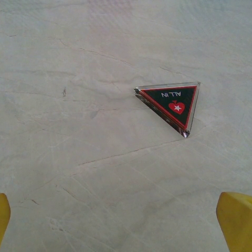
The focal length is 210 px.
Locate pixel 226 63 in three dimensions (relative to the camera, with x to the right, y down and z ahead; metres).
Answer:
(0.120, -0.076, 0.256)

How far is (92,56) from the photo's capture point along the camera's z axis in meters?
0.247

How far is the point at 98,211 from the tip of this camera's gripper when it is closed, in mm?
53

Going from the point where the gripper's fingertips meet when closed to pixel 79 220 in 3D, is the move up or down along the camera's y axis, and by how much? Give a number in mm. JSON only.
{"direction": "down", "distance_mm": 27}

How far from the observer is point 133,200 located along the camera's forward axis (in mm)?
146

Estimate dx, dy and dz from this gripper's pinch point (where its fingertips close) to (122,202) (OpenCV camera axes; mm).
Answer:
(3, 18, 52)

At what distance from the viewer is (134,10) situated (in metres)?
0.331

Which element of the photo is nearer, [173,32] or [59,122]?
[59,122]

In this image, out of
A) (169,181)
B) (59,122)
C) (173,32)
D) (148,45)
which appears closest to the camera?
(169,181)

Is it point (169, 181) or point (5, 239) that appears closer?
point (5, 239)

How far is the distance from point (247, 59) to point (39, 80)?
250 mm

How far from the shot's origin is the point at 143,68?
0.239 metres

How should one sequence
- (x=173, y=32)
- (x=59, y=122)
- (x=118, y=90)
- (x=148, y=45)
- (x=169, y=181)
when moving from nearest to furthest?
1. (x=169, y=181)
2. (x=59, y=122)
3. (x=118, y=90)
4. (x=148, y=45)
5. (x=173, y=32)

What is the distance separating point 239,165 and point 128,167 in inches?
3.50

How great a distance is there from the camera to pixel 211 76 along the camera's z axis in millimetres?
239

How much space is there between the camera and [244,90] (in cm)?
22.9

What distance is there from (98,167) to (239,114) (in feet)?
0.478

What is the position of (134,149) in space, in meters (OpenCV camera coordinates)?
(0.006, 0.019, 0.172)

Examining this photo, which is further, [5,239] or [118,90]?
[118,90]

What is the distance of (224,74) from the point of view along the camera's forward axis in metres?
0.243

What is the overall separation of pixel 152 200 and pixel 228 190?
0.188 ft

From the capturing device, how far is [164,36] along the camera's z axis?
0.940 ft

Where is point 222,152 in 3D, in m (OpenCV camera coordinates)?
(0.080, 0.022, 0.177)

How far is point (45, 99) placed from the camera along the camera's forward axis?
19.9 cm

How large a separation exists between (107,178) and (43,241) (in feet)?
0.192

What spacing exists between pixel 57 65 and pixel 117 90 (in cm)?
7.9

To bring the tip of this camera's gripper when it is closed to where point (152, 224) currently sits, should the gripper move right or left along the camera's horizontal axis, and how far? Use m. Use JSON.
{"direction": "right", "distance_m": 0.023}
